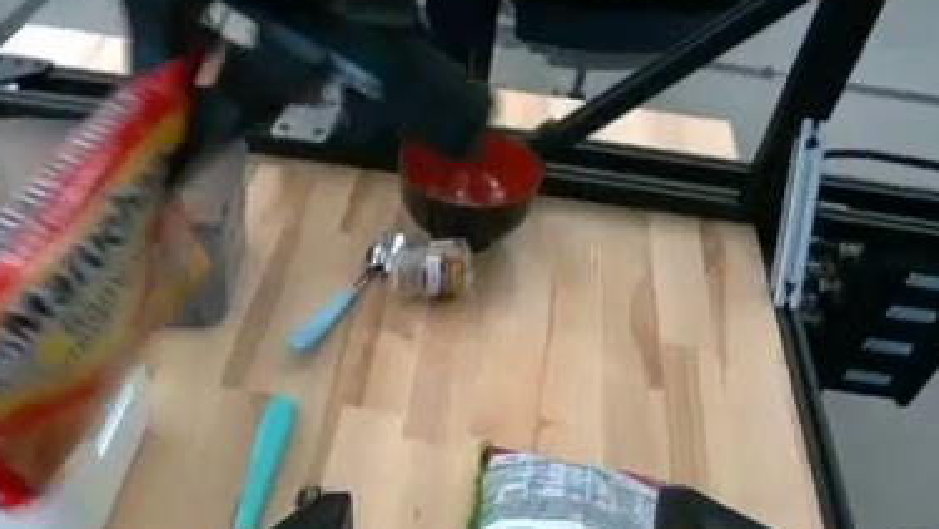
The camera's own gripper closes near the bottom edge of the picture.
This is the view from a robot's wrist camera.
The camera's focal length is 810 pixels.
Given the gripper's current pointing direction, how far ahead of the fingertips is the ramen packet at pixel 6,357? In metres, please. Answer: 0.11 metres
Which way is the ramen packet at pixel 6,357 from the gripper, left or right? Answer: left
